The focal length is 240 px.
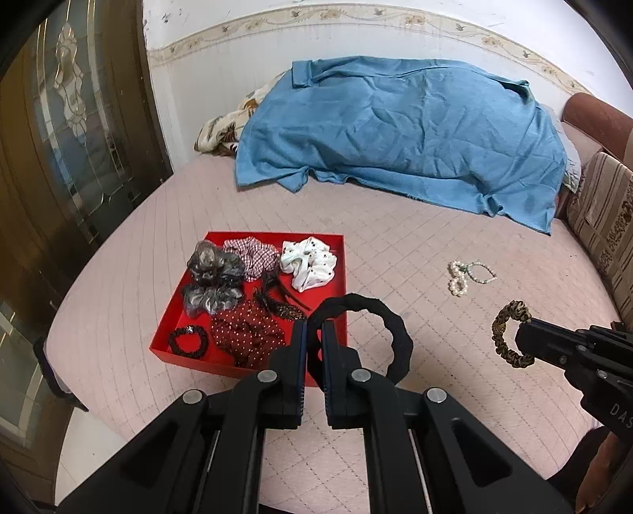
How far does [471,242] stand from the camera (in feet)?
1.404

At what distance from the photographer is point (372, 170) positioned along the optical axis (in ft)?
1.907

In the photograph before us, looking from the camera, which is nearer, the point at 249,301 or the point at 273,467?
the point at 273,467

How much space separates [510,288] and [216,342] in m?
0.490

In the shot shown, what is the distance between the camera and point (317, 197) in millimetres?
545

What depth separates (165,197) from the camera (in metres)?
0.589

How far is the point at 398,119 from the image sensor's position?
496 millimetres

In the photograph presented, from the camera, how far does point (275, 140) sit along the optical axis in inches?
22.88

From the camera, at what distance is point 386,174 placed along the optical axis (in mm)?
573

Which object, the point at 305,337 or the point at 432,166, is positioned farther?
the point at 432,166

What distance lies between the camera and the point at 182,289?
1.004ft

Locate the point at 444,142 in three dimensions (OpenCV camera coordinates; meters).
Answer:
(0.320, -0.305, 0.483)

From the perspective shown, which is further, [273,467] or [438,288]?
[438,288]

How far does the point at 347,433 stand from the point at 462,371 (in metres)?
0.166

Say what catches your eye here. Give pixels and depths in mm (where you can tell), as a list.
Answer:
- black scrunchie (367, 312)
- bed (396, 253): 410 mm

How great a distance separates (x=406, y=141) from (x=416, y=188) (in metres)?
0.121

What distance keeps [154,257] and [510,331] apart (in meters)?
0.650

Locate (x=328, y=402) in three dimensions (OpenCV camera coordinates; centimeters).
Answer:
(0.5, 4.5, 7.1)
